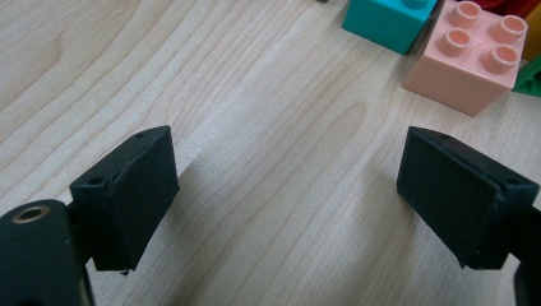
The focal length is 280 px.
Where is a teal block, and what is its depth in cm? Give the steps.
Position in the image: (388, 22)
Endpoints: (343, 26), (422, 26)
Span in the image = 422 - 343 = 79 px
True span ≈ 3.4 cm
Distance from the camera = focal length · true span / span in the image = 280 · 3.4 / 79 = 12.1 cm
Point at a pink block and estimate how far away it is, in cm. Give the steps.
Position in the image: (462, 73)
Endpoints: (429, 39), (516, 75)
Span in the image = √((516 - 429)² + (75 - 39)²) = 94 px
True span ≈ 3.3 cm
Distance from the camera = focal length · true span / span in the image = 280 · 3.3 / 94 = 9.8 cm
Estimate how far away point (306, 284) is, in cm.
8.9
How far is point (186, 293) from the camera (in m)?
0.087
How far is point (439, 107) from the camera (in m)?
0.117
